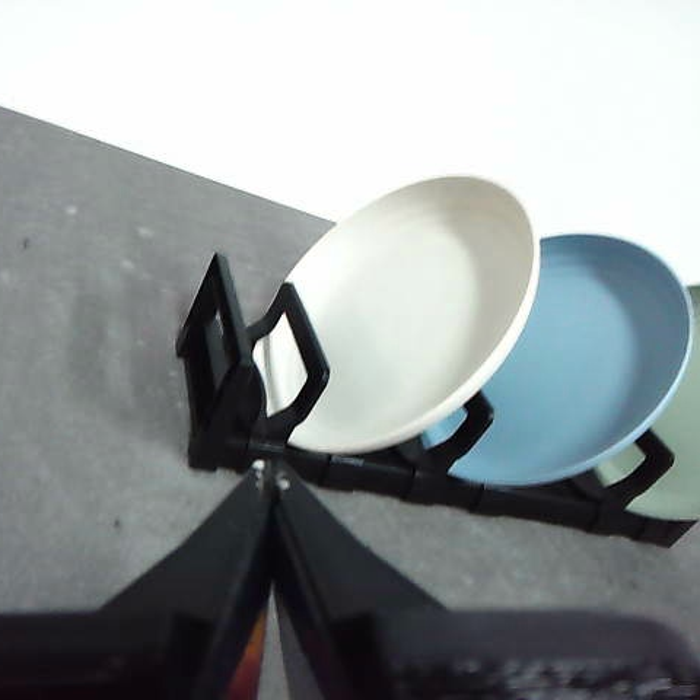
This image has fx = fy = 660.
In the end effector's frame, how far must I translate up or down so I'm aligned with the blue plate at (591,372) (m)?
In the tool frame, the vertical correction needed to align with the blue plate at (591,372) is 0.096 m down.

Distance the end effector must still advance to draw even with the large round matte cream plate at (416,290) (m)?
Still 0.315 m.

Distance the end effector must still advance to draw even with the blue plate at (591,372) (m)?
Still 0.302 m.

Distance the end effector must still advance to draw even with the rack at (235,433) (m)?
Still 0.246 m.

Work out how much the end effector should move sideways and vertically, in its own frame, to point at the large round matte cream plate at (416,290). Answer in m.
Move the gripper 0.094 m to the right and 0.044 m down.

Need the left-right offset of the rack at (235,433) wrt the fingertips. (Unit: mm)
Something like 22 mm to the left.

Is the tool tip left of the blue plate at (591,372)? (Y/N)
Y.

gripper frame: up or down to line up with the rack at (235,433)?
In the gripper's frame, the vertical direction toward the rack at (235,433) is down.

